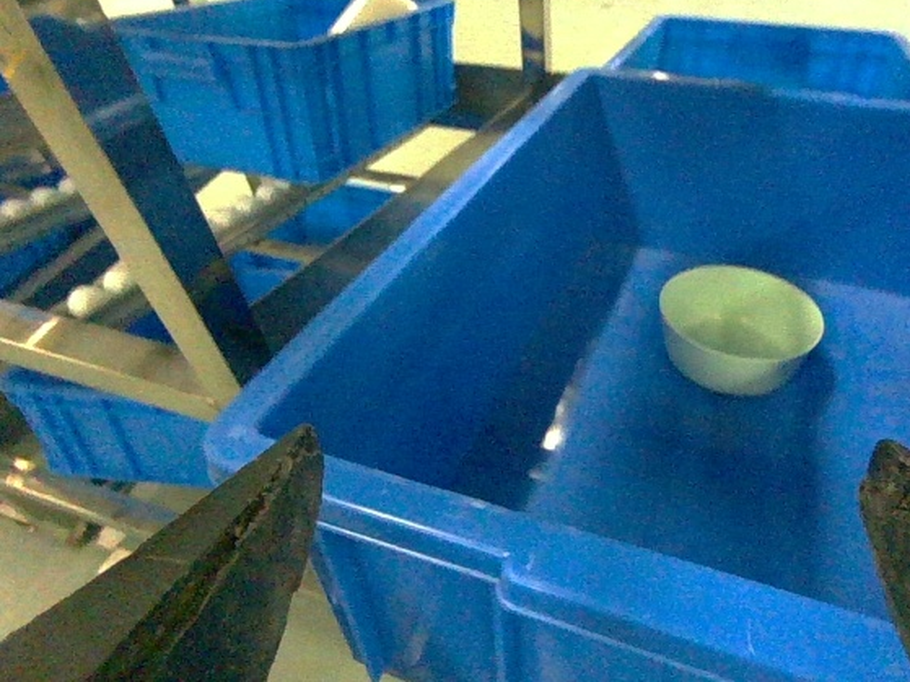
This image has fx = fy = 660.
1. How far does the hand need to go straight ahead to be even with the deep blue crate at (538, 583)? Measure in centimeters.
3.8
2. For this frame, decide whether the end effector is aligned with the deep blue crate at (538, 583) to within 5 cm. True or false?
false
